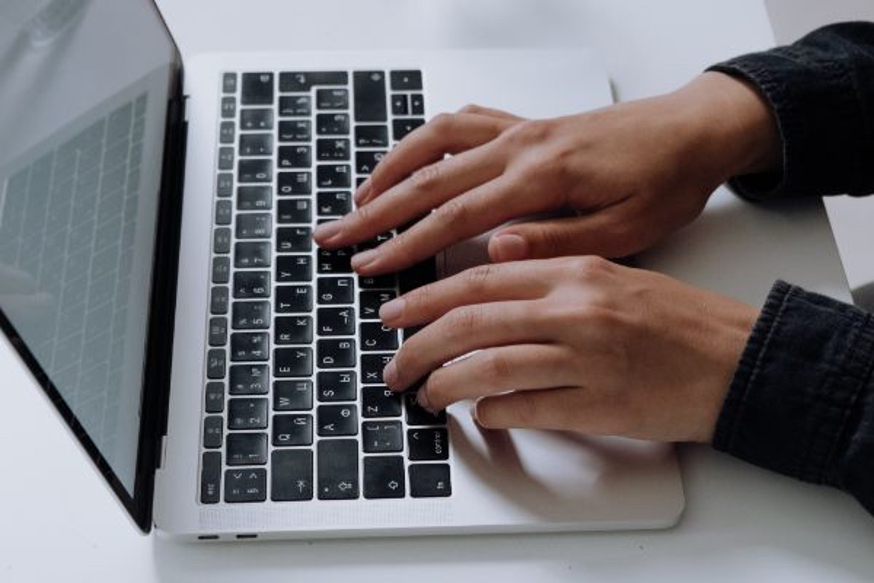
### The surface at <277, 356> closer than the surface at <638, 32>? Write 1 for yes and 0 for no.
1

### Based on this photo, what's the distance between the surface at <825, 341> and the laptop keyboard seen at <308, 300>?
0.321 m

### Tell me the distance between the camera and the laptop keyboard.
0.956 m

